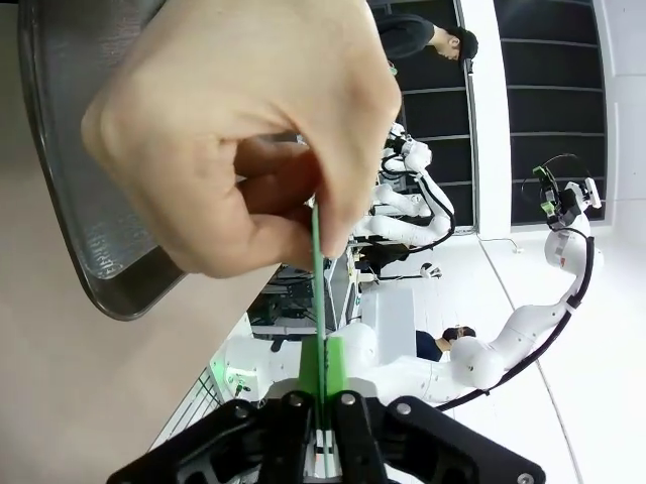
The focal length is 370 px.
> Give me the range from the camera to the point at (x=480, y=142).
17.6 ft
> how far away is the point at (x=85, y=34) from the point at (x=527, y=251)
20.0 ft
> Could you tell me how far apart the point at (x=480, y=142) and the point at (x=505, y=97) really are?
2.9 ft
